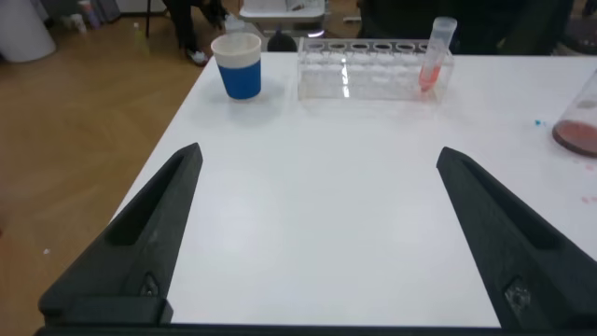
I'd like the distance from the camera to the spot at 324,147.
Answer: Around 42.6 centimeters.
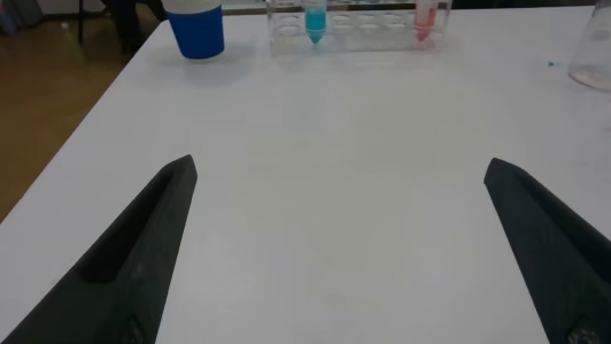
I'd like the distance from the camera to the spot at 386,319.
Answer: Around 23.1 centimeters.
